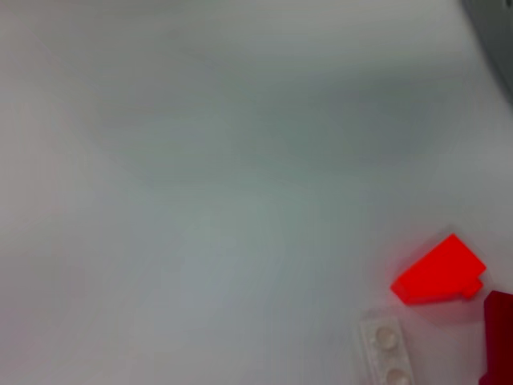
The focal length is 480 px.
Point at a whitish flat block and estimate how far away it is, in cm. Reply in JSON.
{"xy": [386, 353], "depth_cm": 19.9}
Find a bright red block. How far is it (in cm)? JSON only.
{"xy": [439, 270], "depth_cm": 20.7}
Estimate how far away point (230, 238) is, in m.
0.228
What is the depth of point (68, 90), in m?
0.268
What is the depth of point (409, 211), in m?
0.230
